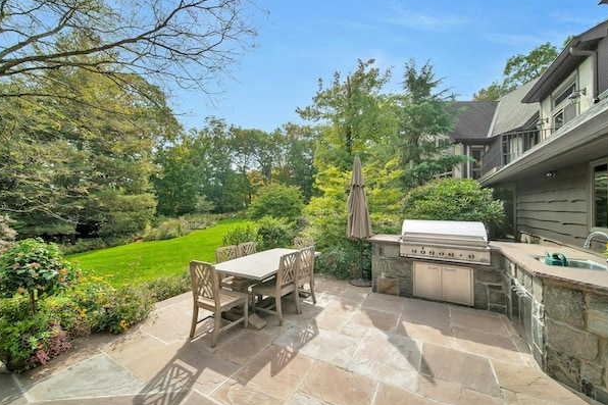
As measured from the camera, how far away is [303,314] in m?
3.83

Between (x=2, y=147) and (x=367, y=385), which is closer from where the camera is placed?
(x=367, y=385)

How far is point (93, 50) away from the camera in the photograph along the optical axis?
2.56 m

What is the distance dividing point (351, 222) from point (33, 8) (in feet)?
17.2

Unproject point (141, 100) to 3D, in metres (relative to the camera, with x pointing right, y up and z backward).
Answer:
(-2.12, 1.32, -3.16)

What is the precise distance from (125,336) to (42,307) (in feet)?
3.25

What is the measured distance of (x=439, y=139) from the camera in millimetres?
11427

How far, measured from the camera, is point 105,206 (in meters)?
12.4

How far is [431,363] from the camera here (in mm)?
2650

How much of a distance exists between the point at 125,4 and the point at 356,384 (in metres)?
4.60

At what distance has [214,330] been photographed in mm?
2976

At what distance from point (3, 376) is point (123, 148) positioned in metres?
2.87

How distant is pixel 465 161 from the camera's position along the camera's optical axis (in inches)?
434

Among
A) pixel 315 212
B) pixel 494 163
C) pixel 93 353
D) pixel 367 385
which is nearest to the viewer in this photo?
pixel 367 385

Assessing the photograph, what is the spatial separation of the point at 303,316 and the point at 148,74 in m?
3.86

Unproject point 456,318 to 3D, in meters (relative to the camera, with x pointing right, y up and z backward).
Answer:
(2.17, -1.67, -3.68)

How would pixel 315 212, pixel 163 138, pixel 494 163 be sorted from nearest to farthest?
pixel 163 138 → pixel 315 212 → pixel 494 163

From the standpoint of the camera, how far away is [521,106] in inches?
447

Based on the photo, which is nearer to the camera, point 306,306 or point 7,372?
point 7,372

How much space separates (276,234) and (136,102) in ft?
17.6

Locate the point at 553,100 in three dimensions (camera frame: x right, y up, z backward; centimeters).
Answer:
(702, 288, -732)

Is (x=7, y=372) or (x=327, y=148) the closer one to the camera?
(x=7, y=372)

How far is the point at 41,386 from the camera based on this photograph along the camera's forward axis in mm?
2308
